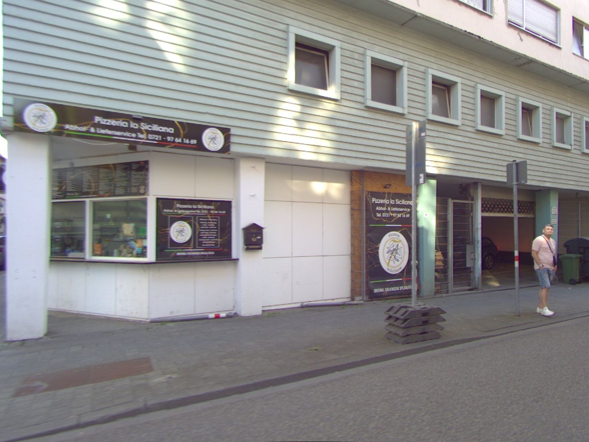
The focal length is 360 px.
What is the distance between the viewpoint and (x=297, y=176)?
7941 millimetres

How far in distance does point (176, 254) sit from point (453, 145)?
7.21m

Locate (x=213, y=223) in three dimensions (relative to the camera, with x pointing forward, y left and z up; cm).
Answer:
(707, 156, -5)

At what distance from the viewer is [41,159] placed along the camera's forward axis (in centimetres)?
556

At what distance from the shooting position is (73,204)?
26.1 ft

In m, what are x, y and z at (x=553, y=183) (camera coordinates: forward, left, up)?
(11.44, -8.47, 1.17)

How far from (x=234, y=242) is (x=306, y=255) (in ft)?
5.58

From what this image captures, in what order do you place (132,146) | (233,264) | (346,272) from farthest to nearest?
(346,272), (233,264), (132,146)

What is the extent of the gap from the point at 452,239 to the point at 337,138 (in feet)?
15.5

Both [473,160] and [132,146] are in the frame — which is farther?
[473,160]

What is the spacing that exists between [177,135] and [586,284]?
11824 millimetres

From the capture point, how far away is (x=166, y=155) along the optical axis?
22.1ft

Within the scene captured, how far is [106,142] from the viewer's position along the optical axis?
636 cm

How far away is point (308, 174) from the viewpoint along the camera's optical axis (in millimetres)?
8063

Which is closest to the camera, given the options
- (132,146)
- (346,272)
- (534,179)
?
(132,146)

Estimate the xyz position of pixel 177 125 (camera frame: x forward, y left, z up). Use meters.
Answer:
(6.25, 1.97, 1.55)

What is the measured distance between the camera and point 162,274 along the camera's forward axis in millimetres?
6636

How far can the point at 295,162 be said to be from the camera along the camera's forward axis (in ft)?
26.1

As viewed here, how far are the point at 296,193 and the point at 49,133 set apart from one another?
442 cm

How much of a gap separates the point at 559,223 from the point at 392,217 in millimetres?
11713

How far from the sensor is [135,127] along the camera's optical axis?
5905mm

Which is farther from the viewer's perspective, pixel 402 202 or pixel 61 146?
pixel 402 202

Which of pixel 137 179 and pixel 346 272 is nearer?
pixel 137 179
